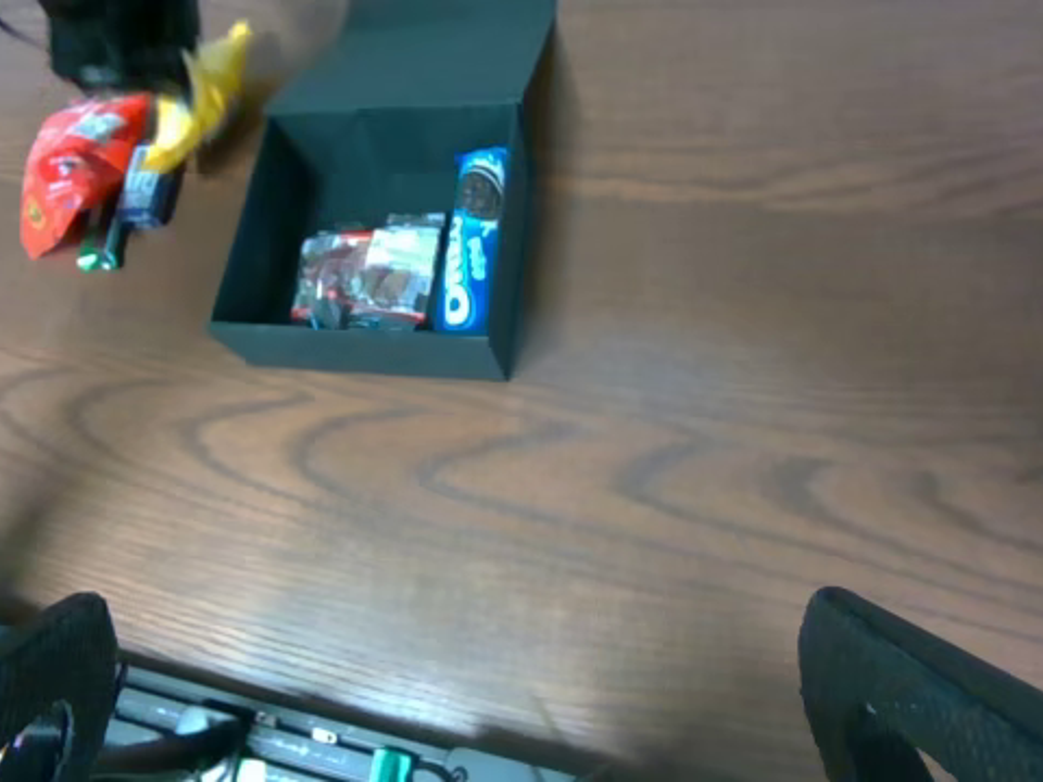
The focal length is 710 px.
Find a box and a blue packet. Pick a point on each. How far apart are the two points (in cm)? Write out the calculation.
Box: pixel (407, 98), depth ≈ 51.1 cm
Blue packet: pixel (470, 250), depth ≈ 49.2 cm
Gap in the image plane ≈ 12.3 cm
Depth gap = 51.1 - 49.2 = 1.9 cm
Distance = √(gap in the image plane² + depth gap²) = √(12.3² + 1.9²) = 12.4 cm
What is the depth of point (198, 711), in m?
0.450
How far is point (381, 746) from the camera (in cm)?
42.0
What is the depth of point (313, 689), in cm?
45.8
